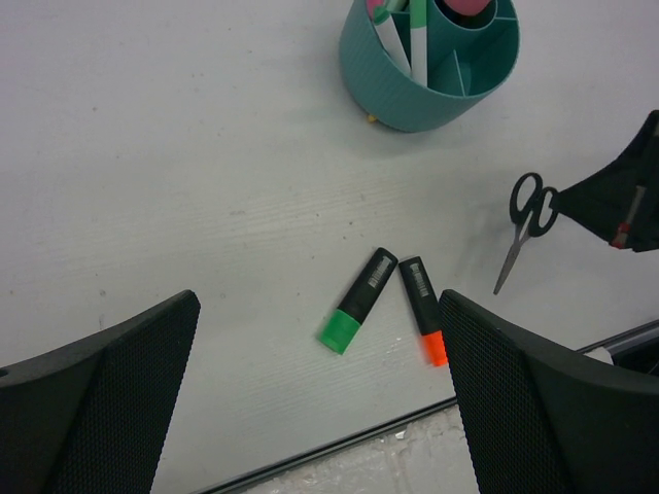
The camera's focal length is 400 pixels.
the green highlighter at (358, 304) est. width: 26 millimetres
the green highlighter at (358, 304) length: 104 millimetres
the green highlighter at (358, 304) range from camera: 359 millimetres
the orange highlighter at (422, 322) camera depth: 380 millimetres
